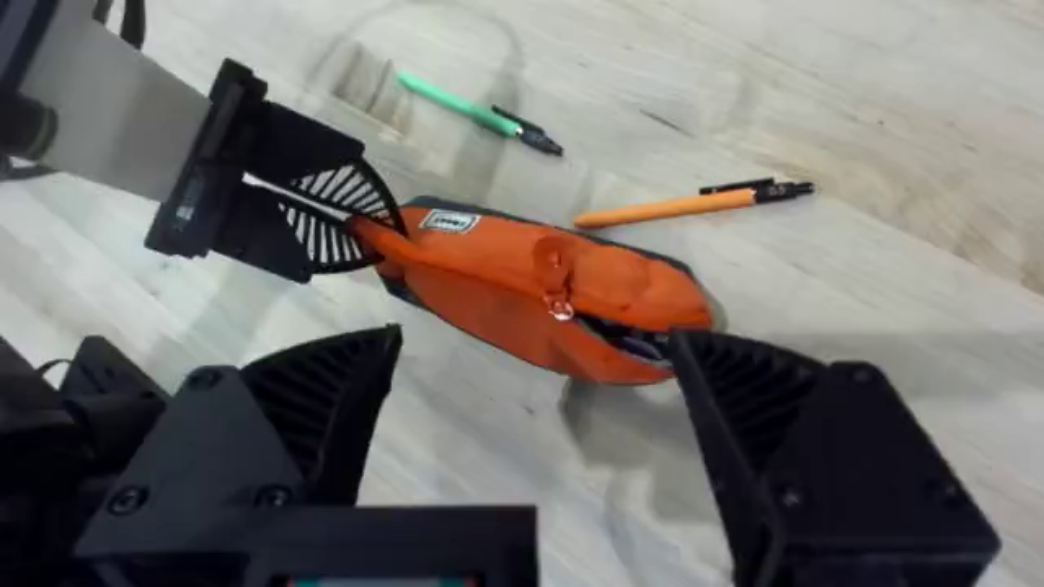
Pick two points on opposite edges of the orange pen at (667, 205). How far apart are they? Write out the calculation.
True size ≈ 14.5 cm
Opposite edges: (574, 220), (811, 184)
Size in the image = √((811 − 574)² + (220 − 184)²) = 240 px
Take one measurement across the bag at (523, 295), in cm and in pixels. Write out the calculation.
True size ≈ 8.2 cm
Opposite edges: (509, 351), (542, 225)
Size in the image = √((542 − 509)² + (351 − 225)²) = 130 px
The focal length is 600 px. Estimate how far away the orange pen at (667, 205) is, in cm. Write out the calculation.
Distance from the camera = focal length × true size ÷ size in the image = 600 × 14.5 ÷ 240 = 36.2 cm
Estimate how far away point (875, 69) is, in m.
0.353
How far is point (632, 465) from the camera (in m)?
0.378
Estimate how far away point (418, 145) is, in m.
0.449
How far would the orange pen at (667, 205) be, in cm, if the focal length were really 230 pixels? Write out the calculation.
Distance from the camera = focal length × true size ÷ size in the image = 230 × 14.5 ÷ 240 = 13.9 cm
